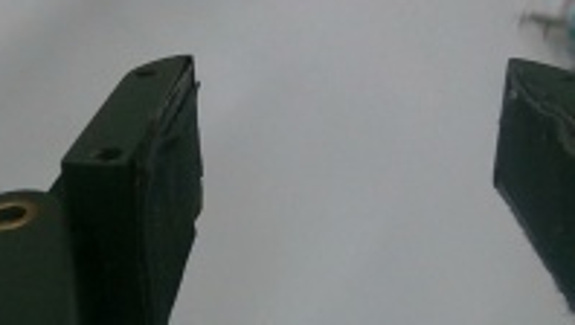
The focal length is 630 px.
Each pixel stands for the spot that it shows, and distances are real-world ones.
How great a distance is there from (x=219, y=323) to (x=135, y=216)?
0.130 m

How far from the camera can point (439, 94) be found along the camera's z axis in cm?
25.2

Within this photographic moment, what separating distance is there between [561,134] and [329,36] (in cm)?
17.7

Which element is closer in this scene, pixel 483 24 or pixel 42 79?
pixel 42 79

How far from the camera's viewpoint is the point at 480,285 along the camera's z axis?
0.217 metres

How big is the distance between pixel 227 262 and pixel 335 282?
0.119 ft

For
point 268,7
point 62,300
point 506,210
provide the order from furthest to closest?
1. point 268,7
2. point 506,210
3. point 62,300

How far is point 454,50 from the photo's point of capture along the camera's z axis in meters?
0.263

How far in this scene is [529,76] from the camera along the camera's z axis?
0.340 feet

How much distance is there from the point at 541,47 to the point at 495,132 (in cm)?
5.4

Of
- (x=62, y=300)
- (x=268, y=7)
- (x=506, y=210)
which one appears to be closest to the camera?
(x=62, y=300)

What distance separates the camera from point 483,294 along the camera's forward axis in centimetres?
21.6

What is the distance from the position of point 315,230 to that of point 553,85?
0.424 feet

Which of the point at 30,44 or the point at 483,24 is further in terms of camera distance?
the point at 483,24

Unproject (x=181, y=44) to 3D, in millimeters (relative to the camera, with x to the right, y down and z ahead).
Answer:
(-42, -47, 247)

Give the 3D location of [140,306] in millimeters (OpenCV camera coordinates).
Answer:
(-19, 18, 83)

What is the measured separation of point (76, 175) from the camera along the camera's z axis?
0.077 meters

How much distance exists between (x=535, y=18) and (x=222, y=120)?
0.151 m

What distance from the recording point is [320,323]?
205 mm

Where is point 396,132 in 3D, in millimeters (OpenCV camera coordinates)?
(42, -12, 241)

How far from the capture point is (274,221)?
0.717 ft

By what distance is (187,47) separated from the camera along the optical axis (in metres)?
0.247

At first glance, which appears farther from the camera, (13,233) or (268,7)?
(268,7)
